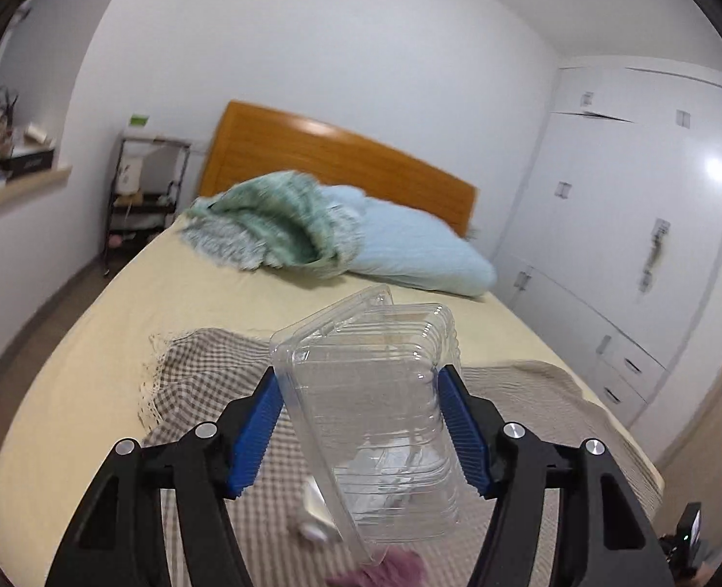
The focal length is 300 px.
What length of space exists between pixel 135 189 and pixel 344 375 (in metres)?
1.58

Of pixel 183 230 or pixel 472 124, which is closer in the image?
pixel 183 230

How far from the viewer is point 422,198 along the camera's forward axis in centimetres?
185.1

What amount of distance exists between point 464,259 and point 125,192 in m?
1.69

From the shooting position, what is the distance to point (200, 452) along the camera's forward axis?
6.2 centimetres

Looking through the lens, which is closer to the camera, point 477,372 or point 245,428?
point 245,428

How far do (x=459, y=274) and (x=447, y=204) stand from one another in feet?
2.59

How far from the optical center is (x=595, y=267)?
1.42 metres

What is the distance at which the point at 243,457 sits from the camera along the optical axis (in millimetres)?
69

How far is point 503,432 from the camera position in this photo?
0.07 m

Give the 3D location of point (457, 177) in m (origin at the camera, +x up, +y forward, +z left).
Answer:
(0.820, 1.927, -0.680)

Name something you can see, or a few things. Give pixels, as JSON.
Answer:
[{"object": "clear plastic clamshell container", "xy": [373, 422]}]

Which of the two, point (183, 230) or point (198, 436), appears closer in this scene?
point (198, 436)

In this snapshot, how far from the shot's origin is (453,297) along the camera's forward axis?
1.40 meters

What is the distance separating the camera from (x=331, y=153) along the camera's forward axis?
1.58 metres

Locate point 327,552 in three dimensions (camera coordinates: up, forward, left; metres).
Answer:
(-0.302, 0.251, 0.039)

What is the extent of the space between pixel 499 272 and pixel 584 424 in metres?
1.67

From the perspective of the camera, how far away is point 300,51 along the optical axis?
1290mm
